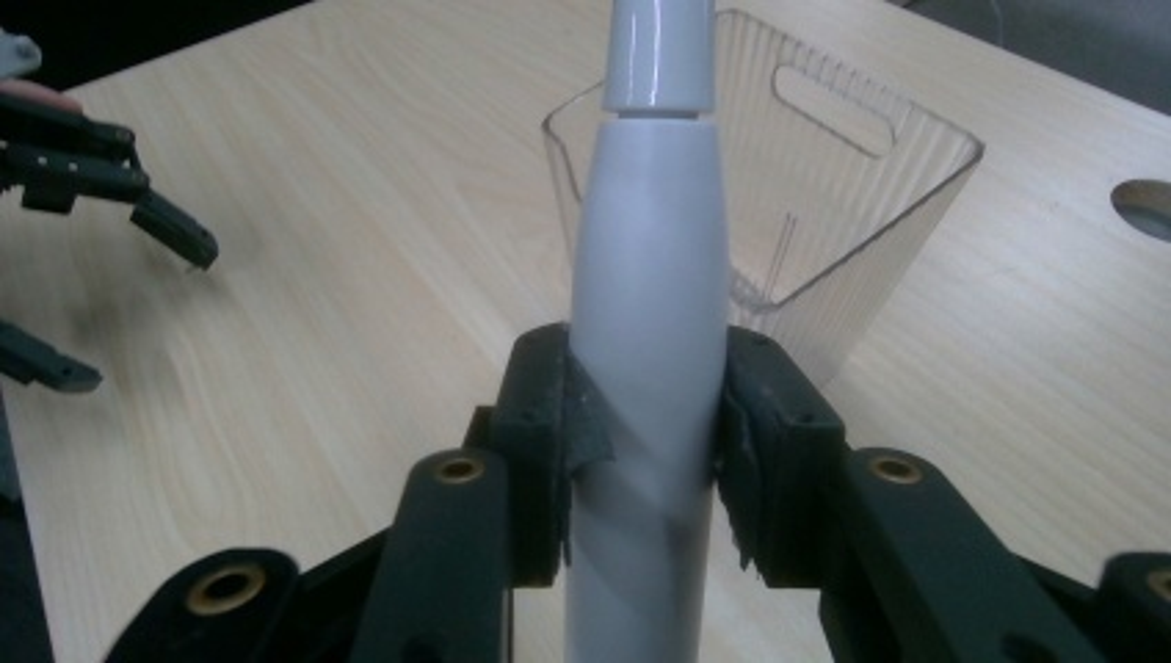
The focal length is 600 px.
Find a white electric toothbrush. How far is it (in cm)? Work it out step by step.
Pixel: (647, 324)
Edges: (573, 328), (724, 335)
Span in the image = √((724 − 573)² + (335 − 328)²) = 151 px
Physical span ≈ 2.2 cm
Distance from the camera = focal length × physical span / span in the image = 600 × 2.2 / 151 = 8.7 cm
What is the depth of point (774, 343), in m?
0.095
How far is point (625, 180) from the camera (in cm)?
8.3
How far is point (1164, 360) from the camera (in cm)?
26.2
